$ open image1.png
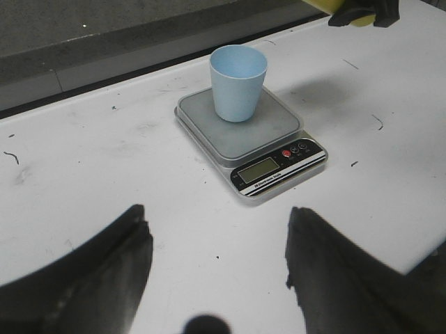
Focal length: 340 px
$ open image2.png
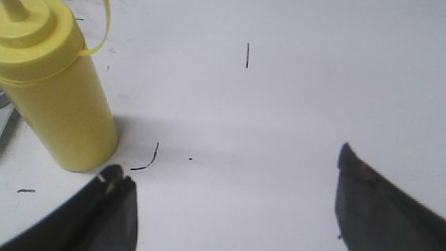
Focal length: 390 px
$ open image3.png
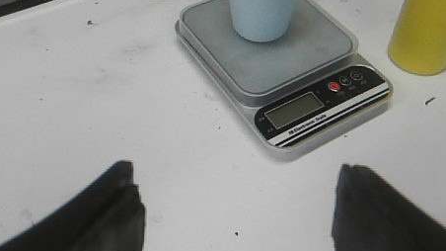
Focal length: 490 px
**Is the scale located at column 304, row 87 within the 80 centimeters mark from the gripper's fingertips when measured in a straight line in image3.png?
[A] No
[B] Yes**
B

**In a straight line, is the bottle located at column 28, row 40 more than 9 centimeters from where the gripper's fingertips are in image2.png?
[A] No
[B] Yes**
B

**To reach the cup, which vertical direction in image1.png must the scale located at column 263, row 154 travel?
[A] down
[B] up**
B

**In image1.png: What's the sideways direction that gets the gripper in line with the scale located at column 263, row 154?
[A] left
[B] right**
B

